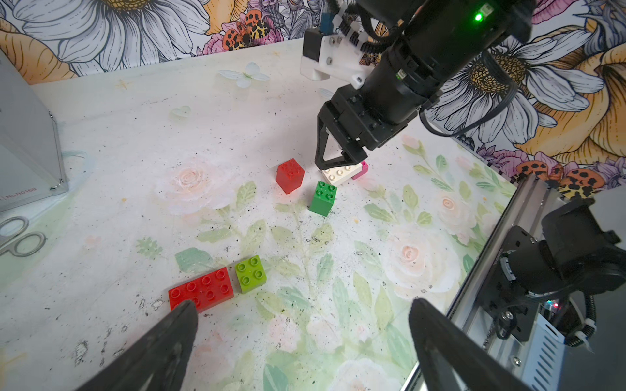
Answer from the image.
Would you say the lime brick at <251, 273> is left or right of the gripper? -> left
Teleop check — nudging the hand 13 inches forward, would it still be short of the lime brick at <251, 273>? (yes/no) -> no
How far is it, along the gripper's heading, from the fingertips to the long red brick at <202, 288>, in inches? A rough figure will do. Say it as you would aloud. -> four inches
How far do the fingertips need to slide left or right to match up with the long red brick at <202, 288>, in inches? A rough figure will do. Say it as you would aloud. -> left five inches
